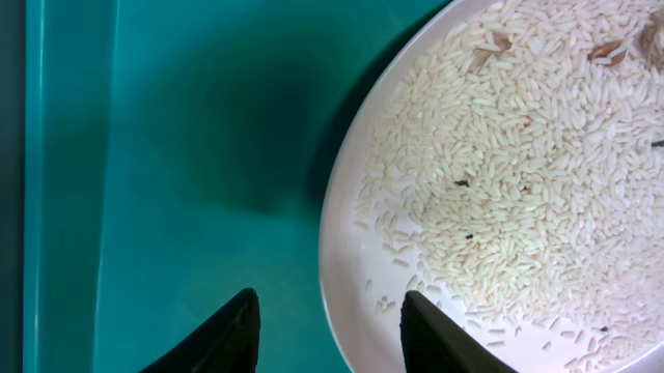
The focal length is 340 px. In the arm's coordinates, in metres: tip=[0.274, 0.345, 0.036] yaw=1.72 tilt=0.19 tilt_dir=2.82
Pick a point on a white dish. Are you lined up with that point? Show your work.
White dish: at (354, 263)
Going straight down, the gripper lands at: (321, 252)
Gap right in the image ≈ 0.011 m
Gap up in the image ≈ -0.002 m
Image right, in the arm's axes = (cos(yaw), sin(yaw)) = (cos(1.72), sin(1.72)) = (-0.149, 0.989)
Image up, in the arm's axes = (-sin(yaw), cos(yaw)) = (-0.989, -0.149)
Move = gap right × image right + gap up × image up = 0.011 × (-0.149, 0.989) + (-0.002) × (-0.989, -0.149) = (0.000, 0.011) m
Target = tip + move = (0.274, 0.345) + (0.000, 0.011) = (0.274, 0.356) m
Distance to move = √(0.000² + 0.011²) = 0.011 m
Lined up (within 0.02 m)? 0.011 < 0.02, so yes
